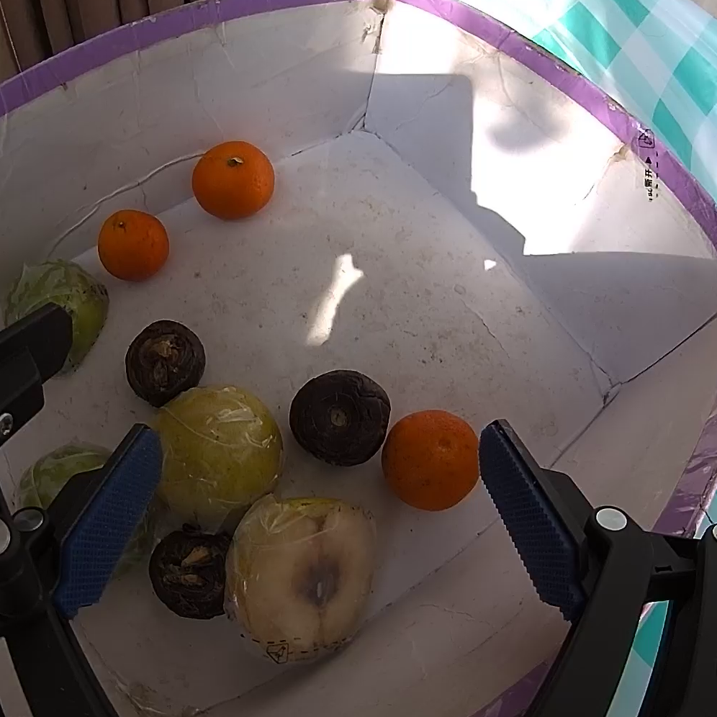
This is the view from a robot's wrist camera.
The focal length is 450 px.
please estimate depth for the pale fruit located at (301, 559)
Approximately 12.9 centimeters
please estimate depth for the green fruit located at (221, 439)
Approximately 15.4 centimeters
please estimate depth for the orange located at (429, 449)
Approximately 16.0 centimeters
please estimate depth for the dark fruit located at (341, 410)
Approximately 17.6 centimeters
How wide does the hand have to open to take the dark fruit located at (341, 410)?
Approximately 4.1 centimeters
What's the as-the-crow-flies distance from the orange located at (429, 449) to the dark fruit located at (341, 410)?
Approximately 3.9 centimeters
